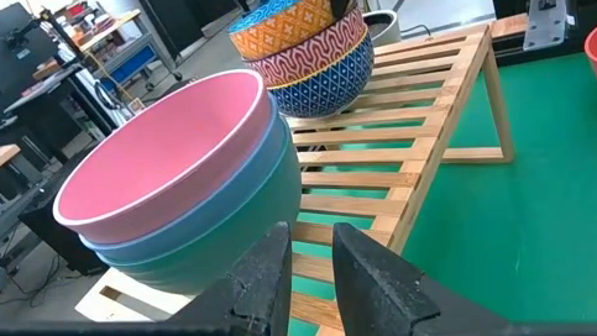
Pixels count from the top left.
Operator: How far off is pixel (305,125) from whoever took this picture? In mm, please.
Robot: About 404 mm.
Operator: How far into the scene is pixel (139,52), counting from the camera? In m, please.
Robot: The camera is 4.589 m from pixel (139,52).
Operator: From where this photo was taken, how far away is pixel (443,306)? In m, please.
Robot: Looks like 0.063 m.
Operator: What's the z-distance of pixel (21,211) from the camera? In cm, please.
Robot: Somewhere near 215.4 cm.
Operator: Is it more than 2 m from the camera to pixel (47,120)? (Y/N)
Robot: Y
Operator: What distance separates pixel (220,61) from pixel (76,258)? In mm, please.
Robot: Best guess: 2919 mm.
